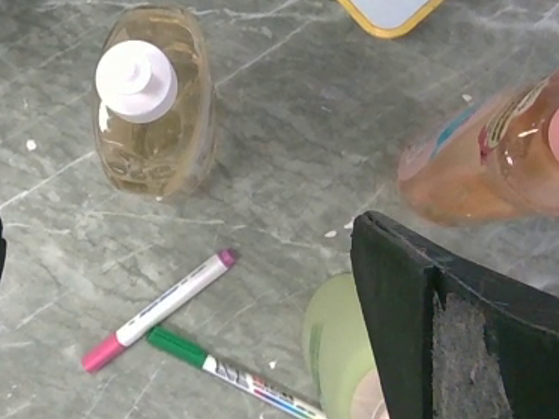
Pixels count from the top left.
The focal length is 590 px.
I need to center on the green marker at (163, 340). Shift left or right? -> left
How far must you still advance to be level with the green marker at (163, 340) in cm? -> 7
